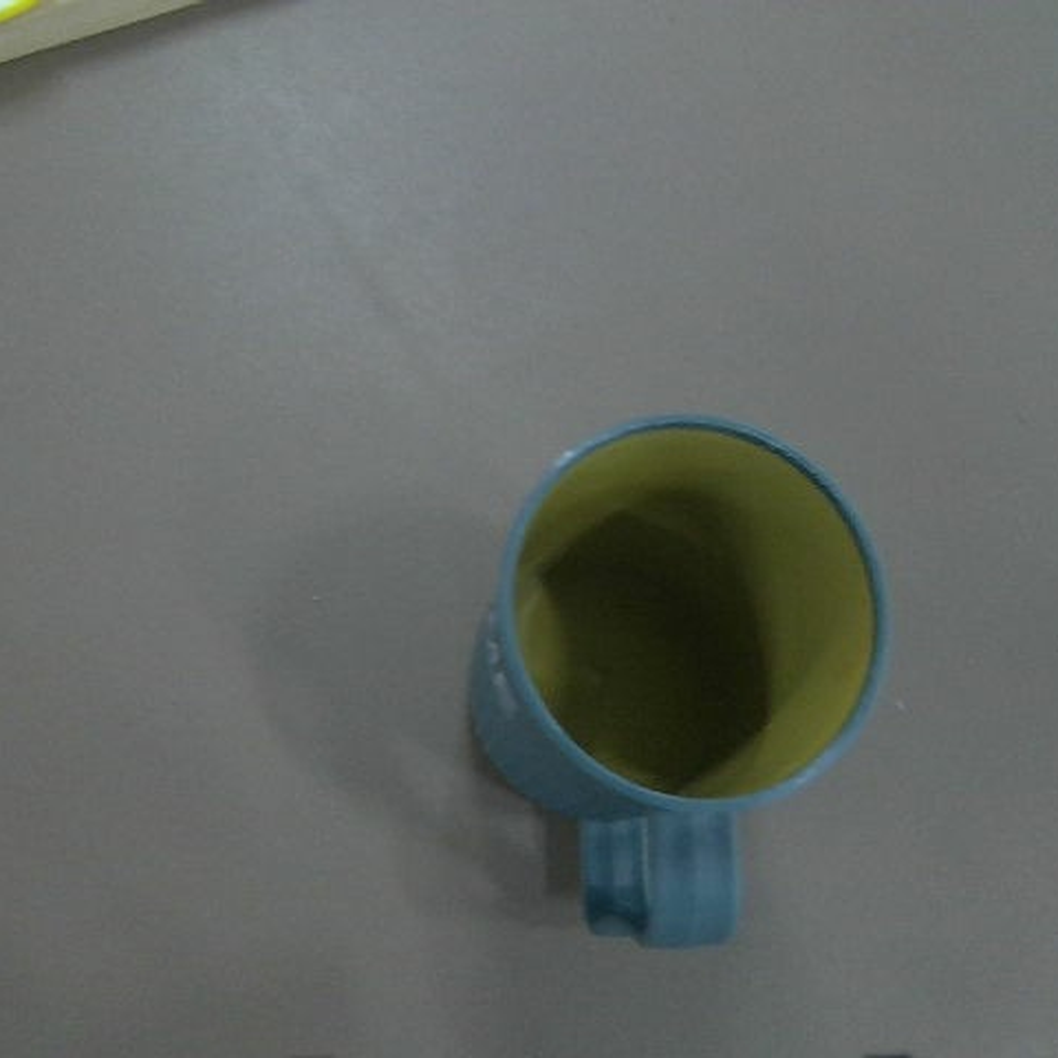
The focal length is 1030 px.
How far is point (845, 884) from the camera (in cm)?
28.8
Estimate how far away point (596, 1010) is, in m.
0.27
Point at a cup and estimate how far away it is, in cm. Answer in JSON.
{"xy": [684, 644], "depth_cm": 30.2}
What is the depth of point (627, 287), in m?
0.34
